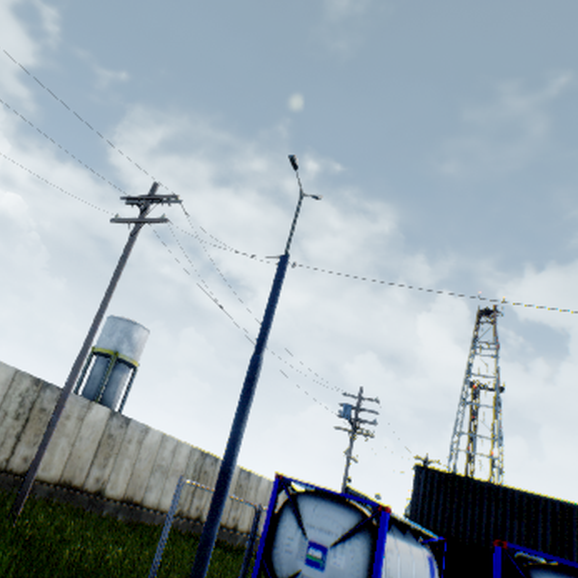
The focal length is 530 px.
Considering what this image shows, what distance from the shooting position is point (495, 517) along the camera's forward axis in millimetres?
25829

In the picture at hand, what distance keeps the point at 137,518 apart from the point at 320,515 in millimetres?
12154

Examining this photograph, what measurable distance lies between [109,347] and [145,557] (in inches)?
1293

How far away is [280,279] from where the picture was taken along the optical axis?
44.7 ft

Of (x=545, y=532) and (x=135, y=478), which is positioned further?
(x=545, y=532)

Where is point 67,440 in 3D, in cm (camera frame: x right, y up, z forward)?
(-805, -531, 1950)

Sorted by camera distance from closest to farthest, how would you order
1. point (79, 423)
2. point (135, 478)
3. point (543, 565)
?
point (543, 565) → point (79, 423) → point (135, 478)

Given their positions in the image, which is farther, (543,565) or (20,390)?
(20,390)

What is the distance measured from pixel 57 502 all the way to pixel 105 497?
128 inches

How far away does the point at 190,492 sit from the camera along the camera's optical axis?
26473 mm

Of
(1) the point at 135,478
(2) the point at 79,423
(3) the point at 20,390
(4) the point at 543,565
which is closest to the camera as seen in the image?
(4) the point at 543,565

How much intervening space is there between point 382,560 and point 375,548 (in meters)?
0.30

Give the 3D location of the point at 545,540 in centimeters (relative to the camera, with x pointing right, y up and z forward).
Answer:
(1009, -978, 2487)

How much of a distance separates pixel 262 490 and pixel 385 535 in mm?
20364

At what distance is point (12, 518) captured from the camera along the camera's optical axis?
12.7 meters

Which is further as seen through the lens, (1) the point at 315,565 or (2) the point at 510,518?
(2) the point at 510,518

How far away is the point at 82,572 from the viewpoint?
34.6 feet

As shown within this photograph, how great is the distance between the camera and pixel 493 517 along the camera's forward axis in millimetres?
25821

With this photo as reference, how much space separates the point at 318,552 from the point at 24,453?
1034 cm

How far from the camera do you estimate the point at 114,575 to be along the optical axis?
37.7 ft

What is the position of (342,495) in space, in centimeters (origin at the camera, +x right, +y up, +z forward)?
(116, -480, 1406)

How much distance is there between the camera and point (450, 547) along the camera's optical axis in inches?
871

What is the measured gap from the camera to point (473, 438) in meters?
75.2
